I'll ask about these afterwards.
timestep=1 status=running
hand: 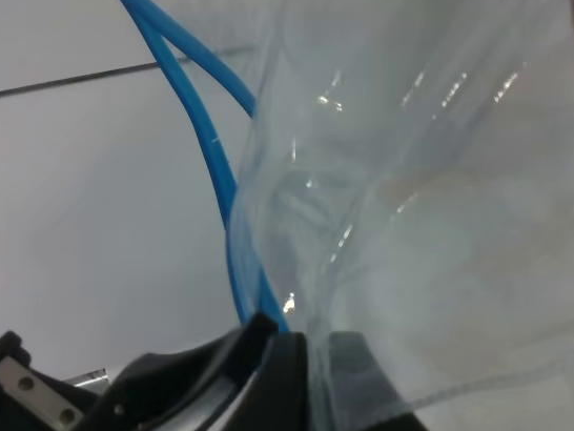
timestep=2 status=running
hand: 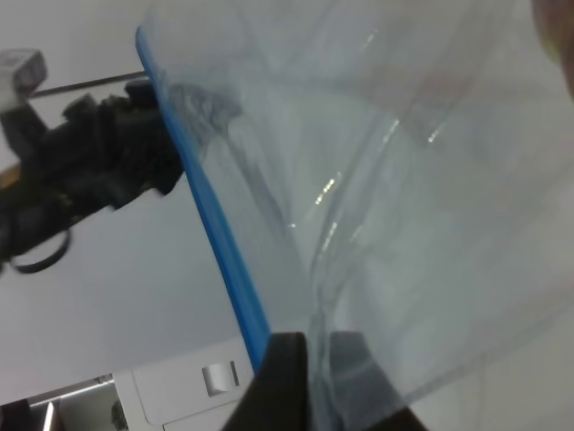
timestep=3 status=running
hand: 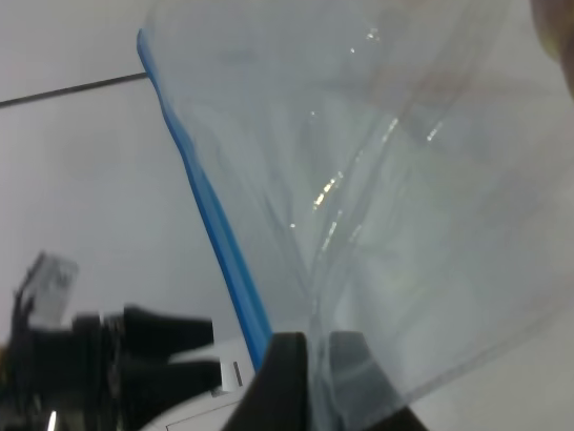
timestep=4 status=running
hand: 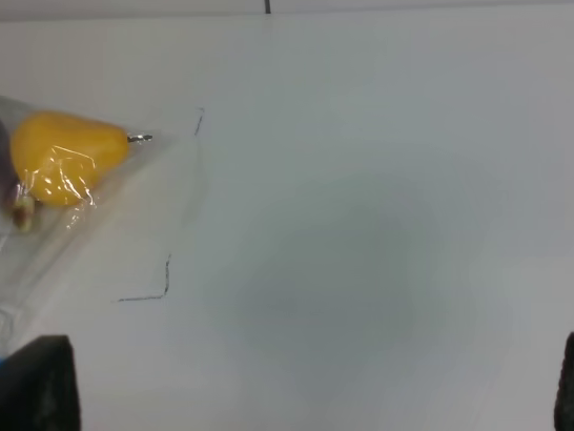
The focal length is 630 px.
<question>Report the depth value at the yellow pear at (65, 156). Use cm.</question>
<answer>It's about 49.8 cm away.</answer>
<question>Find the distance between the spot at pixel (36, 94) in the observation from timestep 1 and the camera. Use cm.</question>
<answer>Approximately 76.3 cm.</answer>
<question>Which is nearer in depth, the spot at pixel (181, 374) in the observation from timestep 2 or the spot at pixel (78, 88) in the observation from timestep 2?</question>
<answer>The spot at pixel (78, 88) in the observation from timestep 2, it seems.</answer>
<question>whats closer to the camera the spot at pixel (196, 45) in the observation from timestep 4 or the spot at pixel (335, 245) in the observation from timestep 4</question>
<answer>Looks like the spot at pixel (335, 245) in the observation from timestep 4.</answer>
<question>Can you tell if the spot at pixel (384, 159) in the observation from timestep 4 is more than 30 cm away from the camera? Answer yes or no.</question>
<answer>yes</answer>
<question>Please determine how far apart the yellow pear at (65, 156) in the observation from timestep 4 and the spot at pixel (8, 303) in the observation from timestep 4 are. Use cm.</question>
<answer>Around 11.8 cm, point to point.</answer>
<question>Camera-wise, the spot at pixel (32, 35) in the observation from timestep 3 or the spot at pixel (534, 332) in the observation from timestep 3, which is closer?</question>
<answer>The spot at pixel (534, 332) in the observation from timestep 3, I think.</answer>
